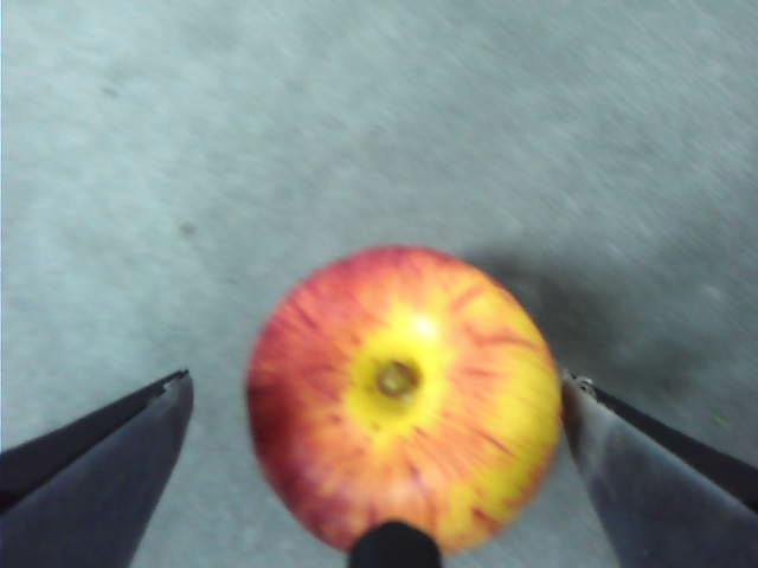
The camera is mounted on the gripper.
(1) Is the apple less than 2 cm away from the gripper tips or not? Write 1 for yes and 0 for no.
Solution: 0
